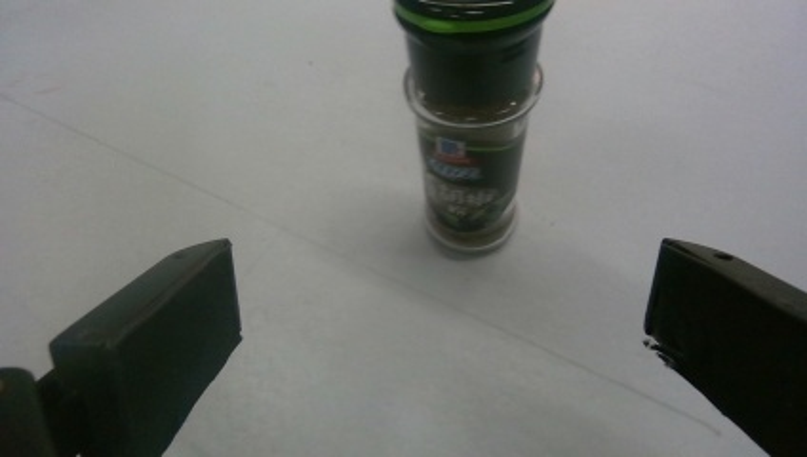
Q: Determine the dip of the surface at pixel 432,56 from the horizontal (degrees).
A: Around 89°
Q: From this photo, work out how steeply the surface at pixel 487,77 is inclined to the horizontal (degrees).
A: Around 86°
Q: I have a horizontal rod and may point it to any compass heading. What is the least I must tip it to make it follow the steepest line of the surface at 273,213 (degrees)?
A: Around 0°
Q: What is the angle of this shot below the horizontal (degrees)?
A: Around 56°
